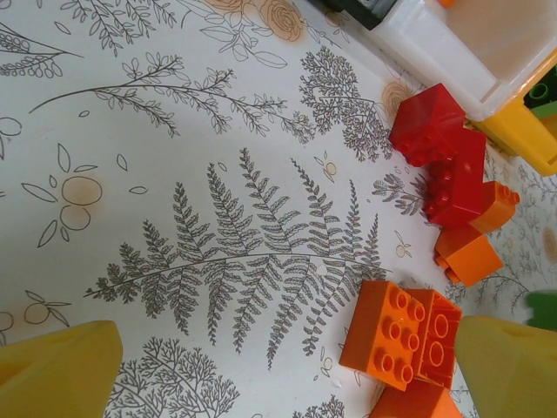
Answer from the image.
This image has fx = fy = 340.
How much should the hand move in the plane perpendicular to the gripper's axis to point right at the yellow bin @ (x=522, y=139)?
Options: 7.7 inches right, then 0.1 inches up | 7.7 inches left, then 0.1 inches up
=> 7.7 inches right, then 0.1 inches up
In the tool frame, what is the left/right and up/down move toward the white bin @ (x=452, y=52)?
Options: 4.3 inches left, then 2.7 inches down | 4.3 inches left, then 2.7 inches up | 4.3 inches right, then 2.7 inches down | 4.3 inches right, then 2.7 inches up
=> 4.3 inches right, then 2.7 inches up
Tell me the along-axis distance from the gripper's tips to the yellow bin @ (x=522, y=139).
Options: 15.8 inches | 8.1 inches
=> 8.1 inches
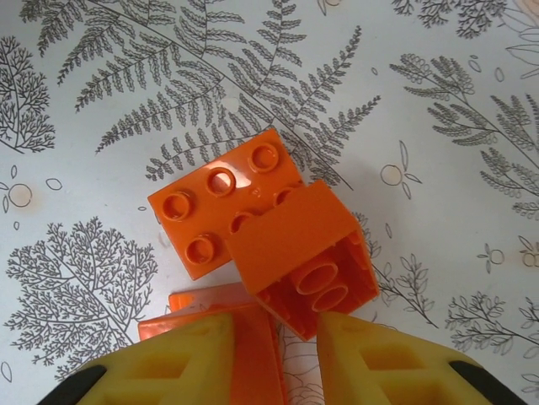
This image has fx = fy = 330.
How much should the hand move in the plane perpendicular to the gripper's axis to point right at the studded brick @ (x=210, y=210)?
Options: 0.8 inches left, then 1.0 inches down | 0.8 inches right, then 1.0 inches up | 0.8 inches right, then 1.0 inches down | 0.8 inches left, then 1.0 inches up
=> 0.8 inches left, then 1.0 inches up
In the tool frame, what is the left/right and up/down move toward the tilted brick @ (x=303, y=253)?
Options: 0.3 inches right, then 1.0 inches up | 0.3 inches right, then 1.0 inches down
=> 0.3 inches right, then 1.0 inches up
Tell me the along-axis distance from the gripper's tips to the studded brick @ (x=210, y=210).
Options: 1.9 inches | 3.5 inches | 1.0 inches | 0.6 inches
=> 1.0 inches
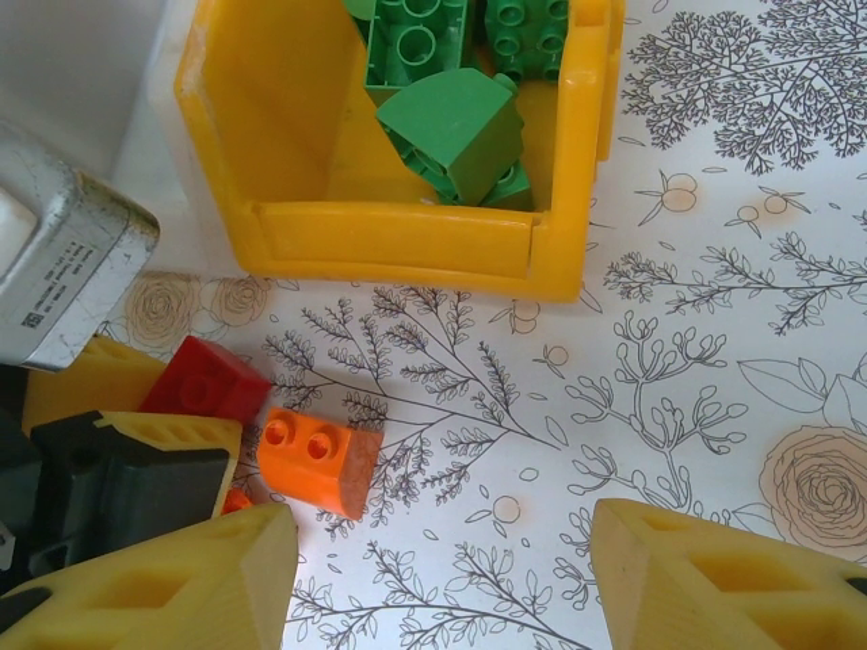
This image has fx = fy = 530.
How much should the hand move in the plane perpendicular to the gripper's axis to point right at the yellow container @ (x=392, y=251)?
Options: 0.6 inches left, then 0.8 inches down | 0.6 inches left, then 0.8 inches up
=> 0.6 inches left, then 0.8 inches up
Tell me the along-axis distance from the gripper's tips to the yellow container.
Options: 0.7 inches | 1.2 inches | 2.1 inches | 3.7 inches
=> 3.7 inches
